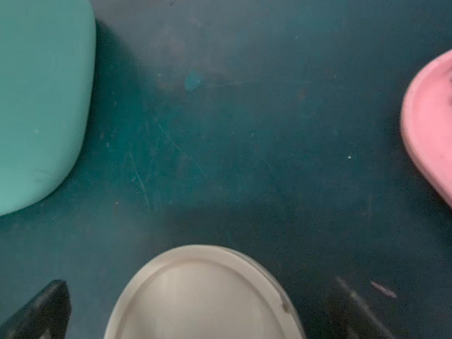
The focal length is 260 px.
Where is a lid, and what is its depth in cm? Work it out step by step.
Location: (205, 322)
Endpoints: (111, 315), (296, 315)
Size in pixels = 296 - 111 = 185 px
True size ≈ 7.5 cm
Depth = focal length × true size / size in pixels = 260 × 7.5 / 185 = 10.5 cm
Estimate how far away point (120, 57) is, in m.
0.20
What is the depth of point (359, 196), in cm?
11.5
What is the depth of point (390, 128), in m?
0.12
